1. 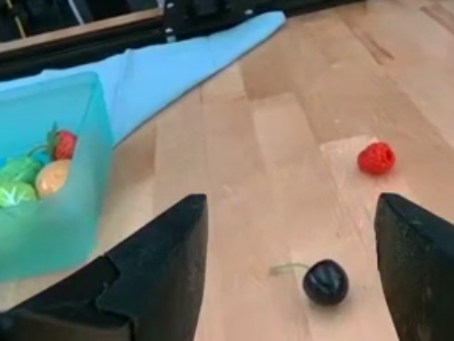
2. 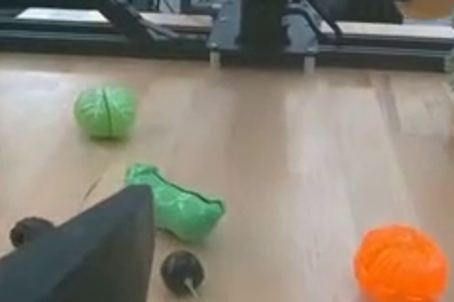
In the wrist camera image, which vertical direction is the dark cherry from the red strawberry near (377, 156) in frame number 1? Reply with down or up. down
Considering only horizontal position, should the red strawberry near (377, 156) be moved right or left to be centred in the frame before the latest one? left
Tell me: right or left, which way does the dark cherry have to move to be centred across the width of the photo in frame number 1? left
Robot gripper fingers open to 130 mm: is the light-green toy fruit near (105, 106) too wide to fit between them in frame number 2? No.
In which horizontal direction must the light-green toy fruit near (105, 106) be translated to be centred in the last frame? right
